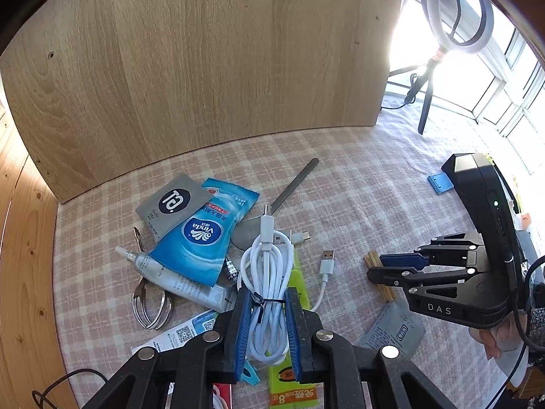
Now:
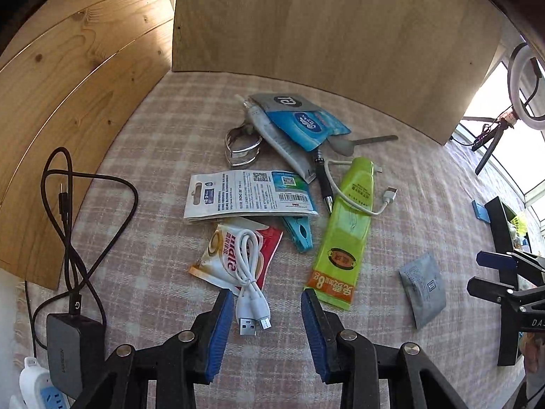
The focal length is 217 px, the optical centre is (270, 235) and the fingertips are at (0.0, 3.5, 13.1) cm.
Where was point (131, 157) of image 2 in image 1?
[78, 340]
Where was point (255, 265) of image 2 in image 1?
out of view
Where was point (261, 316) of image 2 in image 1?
out of view
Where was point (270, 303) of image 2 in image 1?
out of view
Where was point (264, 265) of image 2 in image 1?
[228, 406]
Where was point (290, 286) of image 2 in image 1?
out of view
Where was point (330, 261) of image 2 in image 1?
[282, 381]
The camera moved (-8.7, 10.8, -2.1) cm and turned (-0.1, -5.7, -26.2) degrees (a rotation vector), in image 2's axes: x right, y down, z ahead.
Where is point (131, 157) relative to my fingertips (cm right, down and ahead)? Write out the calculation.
In image 1: (78, 340)
Lens distortion: too large to triangulate
Depth by eye ≈ 20.8 cm
Right of the camera ≈ -16.6 cm
Down from the camera ≈ -9.3 cm
Offset = (right, down, depth) - fingertips = (-16.6, -9.3, 20.8) - (0.0, 3.5, 13.1) = (-16.6, -12.8, 7.7) cm
If I closed now, would that point be between the fingertips? no
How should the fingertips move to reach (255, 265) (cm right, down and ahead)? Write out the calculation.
In image 1: out of view, so can't triangulate
Depth by eye ≈ 17.9 cm
Right of the camera = (x - centre x) · depth / focal length = (255 - 270) · 17.9 / 217 = -1.2 cm
Down from the camera = (y - centre y) · depth / focal length = (265 - 235) · 17.9 / 217 = 2.5 cm
Offset = (right, down, depth) - fingertips = (-1.2, 2.5, 17.9) - (0.0, 3.5, 13.1) = (-1.2, -1.0, 4.8) cm
If I closed now, would that point be between the fingertips? no
